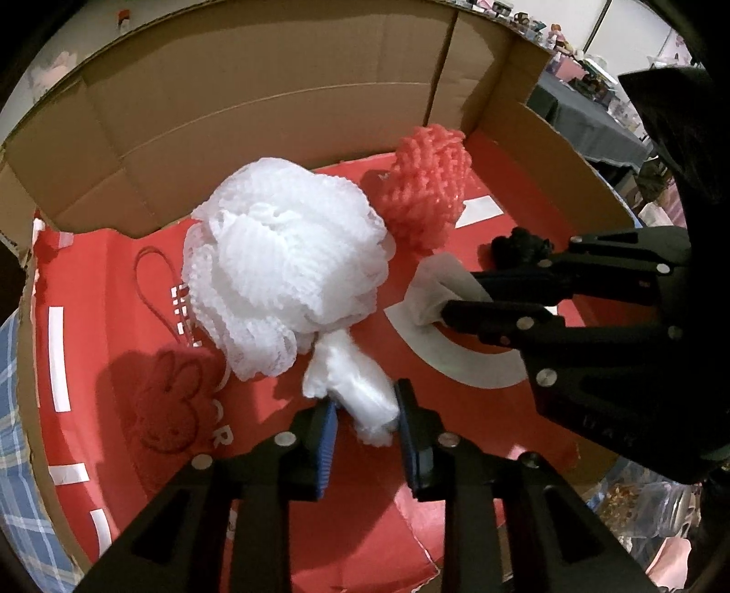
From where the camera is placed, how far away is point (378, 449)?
122 millimetres

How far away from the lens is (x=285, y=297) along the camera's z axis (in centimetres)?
8.5

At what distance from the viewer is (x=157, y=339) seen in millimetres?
127

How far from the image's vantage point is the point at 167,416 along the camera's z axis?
0.289 feet

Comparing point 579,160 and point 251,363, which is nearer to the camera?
point 251,363

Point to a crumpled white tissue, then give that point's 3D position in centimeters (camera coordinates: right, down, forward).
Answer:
(434, 284), at (3.7, -1.7, 14.6)

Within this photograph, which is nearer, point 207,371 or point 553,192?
point 207,371

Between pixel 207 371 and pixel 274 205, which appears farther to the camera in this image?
pixel 207 371

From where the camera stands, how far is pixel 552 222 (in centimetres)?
17.9

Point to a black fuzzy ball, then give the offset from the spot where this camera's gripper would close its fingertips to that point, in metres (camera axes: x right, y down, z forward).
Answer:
(518,248), offset (0.094, -0.076, 0.019)

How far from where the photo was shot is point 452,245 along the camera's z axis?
176 mm

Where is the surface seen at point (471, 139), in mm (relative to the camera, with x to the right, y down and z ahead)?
(99, -166, 212)

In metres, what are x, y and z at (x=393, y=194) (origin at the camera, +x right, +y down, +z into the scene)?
(0.015, -0.066, 0.141)

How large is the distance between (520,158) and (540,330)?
0.590 ft

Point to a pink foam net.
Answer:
(429, 192)

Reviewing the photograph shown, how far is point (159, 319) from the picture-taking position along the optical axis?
0.131 meters

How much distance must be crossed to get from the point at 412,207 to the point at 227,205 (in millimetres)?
92

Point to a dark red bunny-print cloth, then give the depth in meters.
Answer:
[168, 402], 0.091 meters

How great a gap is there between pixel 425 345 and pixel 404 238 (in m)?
0.065

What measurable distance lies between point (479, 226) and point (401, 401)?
5.89 inches

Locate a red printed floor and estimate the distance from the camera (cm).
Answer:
(346, 513), 10.8 cm

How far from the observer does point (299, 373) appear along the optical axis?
5.18 inches

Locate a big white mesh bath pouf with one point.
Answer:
(283,269)
